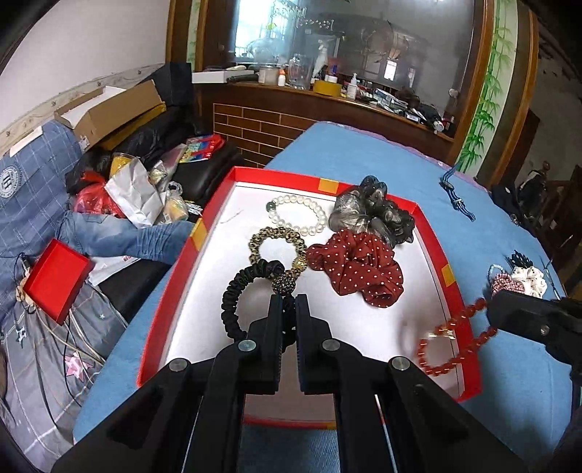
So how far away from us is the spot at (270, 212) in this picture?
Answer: 250mm
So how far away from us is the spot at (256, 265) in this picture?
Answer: 140mm
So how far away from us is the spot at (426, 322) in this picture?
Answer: 180mm
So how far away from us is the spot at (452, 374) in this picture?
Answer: 142mm
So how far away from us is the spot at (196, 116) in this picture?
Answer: 948mm
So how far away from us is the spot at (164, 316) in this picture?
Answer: 134mm
